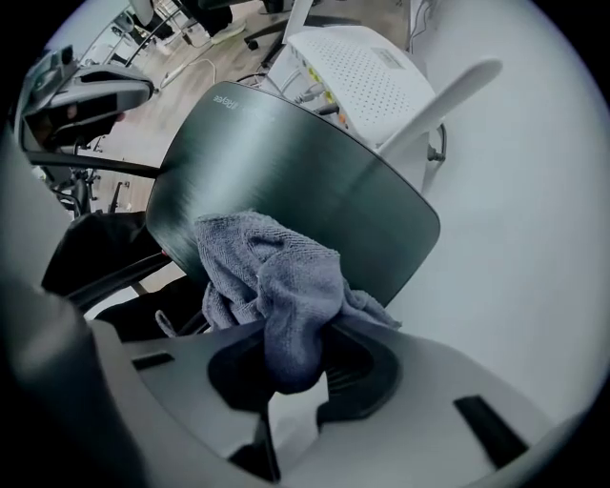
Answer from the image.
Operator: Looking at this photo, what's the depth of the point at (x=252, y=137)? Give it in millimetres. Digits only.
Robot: 88
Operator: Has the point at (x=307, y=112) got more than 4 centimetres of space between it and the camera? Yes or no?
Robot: Yes.
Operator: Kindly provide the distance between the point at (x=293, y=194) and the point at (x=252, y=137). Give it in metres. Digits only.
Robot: 0.06
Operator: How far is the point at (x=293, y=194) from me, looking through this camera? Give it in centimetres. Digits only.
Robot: 9
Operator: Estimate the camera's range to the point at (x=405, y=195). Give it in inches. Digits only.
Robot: 3
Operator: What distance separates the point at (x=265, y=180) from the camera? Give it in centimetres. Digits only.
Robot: 9
